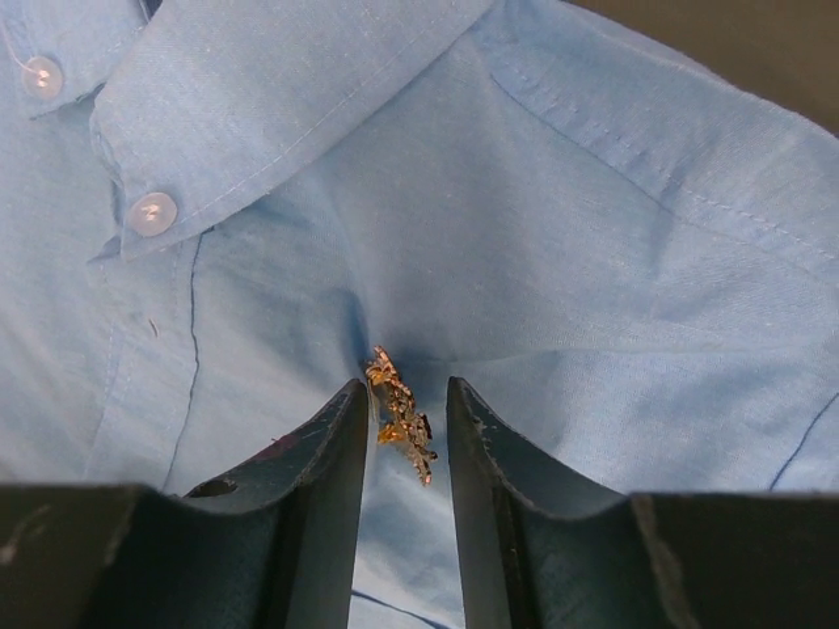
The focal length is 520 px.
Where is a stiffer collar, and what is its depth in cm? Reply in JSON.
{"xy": [264, 106], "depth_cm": 11.1}
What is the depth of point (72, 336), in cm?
17.8
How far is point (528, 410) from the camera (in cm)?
13.2
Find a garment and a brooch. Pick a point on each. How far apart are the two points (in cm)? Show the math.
Garment: at (590, 236), depth ~ 12.0 cm
Brooch: at (400, 417), depth ~ 14.6 cm
Difference in the image plane ~ 6.5 cm
Depth difference = 14.6 - 12.0 = 2.6 cm
Distance = sqrt(difference in the image plane**2 + depth difference**2) = sqrt(6.5**2 + 2.6**2) = 7.0 cm
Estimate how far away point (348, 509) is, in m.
0.102
